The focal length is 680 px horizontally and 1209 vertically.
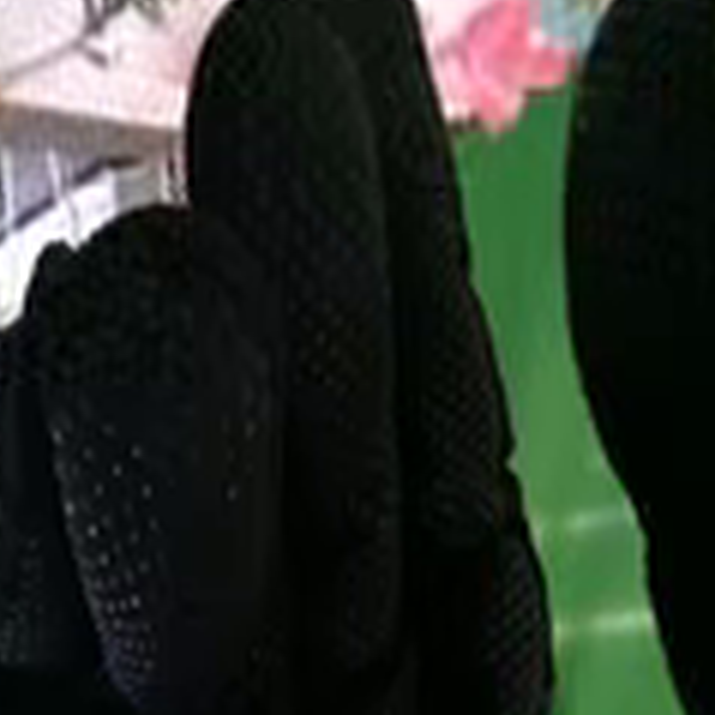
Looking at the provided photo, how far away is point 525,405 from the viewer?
1.358m

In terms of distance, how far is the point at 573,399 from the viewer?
1.325 meters

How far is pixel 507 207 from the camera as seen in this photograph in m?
1.357

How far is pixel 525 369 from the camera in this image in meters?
1.356

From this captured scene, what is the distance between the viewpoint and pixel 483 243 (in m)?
1.378

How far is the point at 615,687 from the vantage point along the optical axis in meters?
1.313

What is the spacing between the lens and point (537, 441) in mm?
1352
